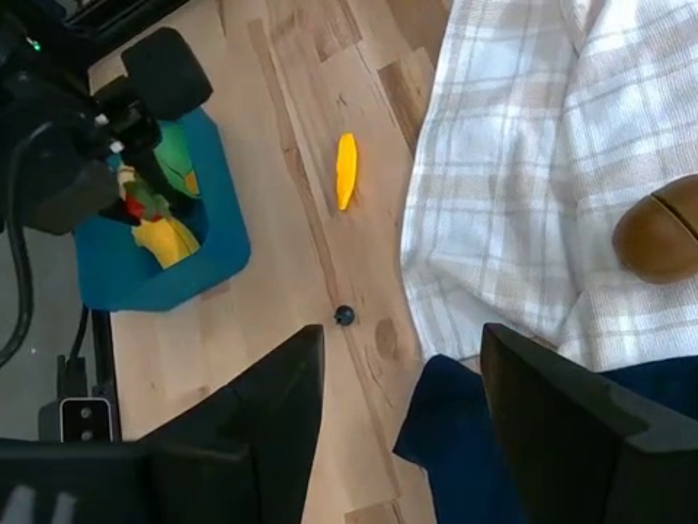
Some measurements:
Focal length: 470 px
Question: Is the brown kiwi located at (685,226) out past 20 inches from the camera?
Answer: Nope.

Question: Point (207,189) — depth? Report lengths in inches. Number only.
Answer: 14.6

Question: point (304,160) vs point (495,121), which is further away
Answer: point (304,160)

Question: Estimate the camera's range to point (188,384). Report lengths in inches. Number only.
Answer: 15.5

